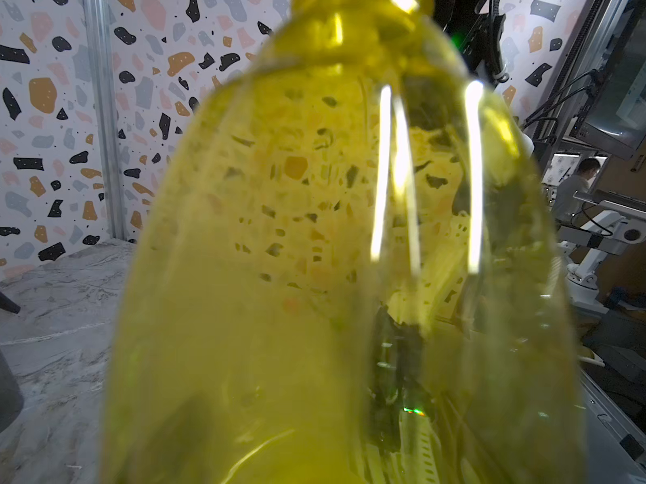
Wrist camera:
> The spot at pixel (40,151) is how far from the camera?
59.9 cm
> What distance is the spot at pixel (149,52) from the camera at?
66.1 cm
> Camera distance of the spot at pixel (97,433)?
33.5 cm
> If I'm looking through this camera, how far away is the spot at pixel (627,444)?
48.3 cm
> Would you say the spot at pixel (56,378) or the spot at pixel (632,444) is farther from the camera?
The spot at pixel (632,444)
